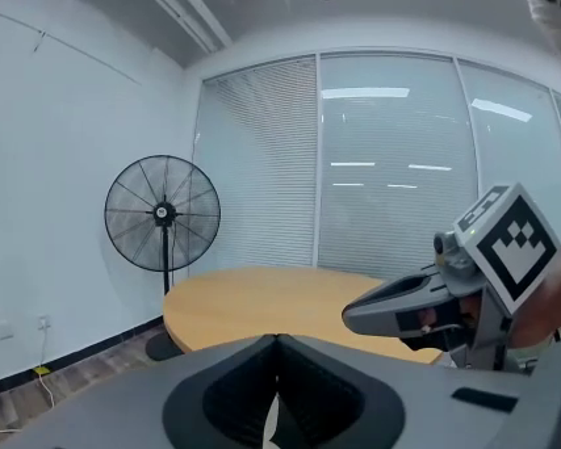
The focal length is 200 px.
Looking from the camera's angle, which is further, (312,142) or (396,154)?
(312,142)

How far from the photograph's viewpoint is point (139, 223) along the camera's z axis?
3.889 ft

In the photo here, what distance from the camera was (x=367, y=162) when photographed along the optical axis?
4.240 ft

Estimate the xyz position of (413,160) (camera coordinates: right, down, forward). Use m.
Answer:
(0.900, -0.449, 1.201)

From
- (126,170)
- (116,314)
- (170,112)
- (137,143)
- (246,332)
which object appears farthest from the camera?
(170,112)

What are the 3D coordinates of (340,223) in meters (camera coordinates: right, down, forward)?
(0.411, -0.008, 1.327)

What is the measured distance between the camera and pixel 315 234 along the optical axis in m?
1.368

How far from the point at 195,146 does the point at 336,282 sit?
1.676 metres

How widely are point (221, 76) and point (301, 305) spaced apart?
2.113 m

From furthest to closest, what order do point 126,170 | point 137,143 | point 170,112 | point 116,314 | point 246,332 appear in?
point 170,112, point 137,143, point 116,314, point 126,170, point 246,332

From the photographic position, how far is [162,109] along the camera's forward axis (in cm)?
162.6

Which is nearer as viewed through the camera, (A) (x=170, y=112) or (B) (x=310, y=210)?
(B) (x=310, y=210)

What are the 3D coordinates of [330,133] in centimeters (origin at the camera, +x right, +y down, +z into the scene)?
(35.9, -66.5, 137.0)

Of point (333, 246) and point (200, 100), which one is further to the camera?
point (200, 100)

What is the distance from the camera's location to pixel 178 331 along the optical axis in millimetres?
375

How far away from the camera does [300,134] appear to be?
1435 millimetres

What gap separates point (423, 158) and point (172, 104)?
2.257 metres

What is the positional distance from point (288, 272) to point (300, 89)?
140.2cm

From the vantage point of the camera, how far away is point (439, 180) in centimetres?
114.3

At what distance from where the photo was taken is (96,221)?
3.757ft

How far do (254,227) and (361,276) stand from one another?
2.773 feet

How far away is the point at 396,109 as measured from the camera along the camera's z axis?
123.7 cm

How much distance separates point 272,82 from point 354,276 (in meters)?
1.648
